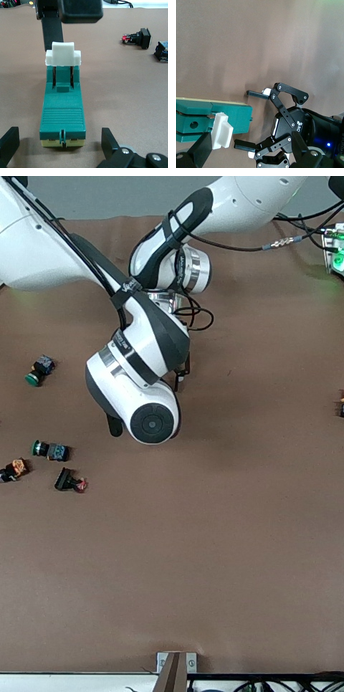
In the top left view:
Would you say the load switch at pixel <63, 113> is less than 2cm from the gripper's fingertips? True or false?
False
